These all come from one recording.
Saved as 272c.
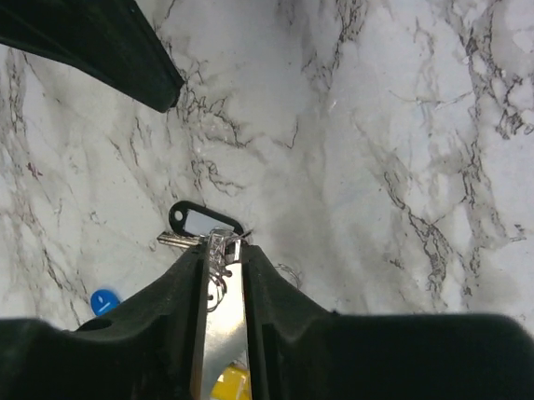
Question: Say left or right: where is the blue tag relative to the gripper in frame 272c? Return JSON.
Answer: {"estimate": "left"}

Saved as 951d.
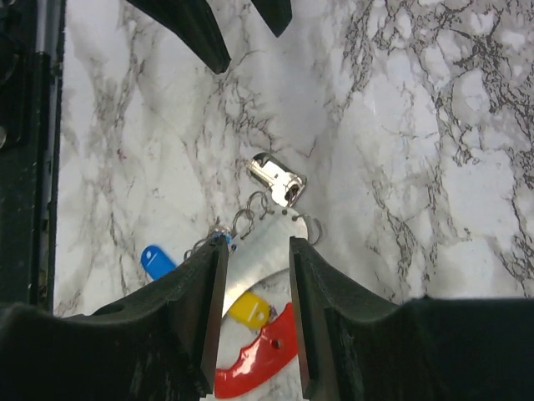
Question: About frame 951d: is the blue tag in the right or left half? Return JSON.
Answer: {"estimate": "left"}

